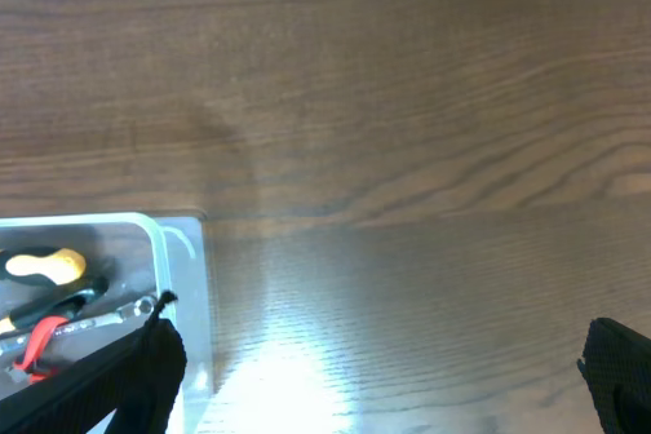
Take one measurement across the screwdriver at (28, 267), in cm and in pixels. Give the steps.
Actual size ≈ 2.8 cm
Opposite edges: (28, 248), (28, 284)
Size in the image = 284 − 248 = 36 px
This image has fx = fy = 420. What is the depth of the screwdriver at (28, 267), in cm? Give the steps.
Distance = focal length × actual size ÷ size in the image = 420 × 2.8 ÷ 36 = 32.7 cm
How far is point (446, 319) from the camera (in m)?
0.36
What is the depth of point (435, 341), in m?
0.36
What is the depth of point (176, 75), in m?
0.34
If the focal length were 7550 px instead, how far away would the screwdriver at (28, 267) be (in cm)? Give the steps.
Distance = focal length × actual size ÷ size in the image = 7550 × 2.8 ÷ 36 = 587.2 cm
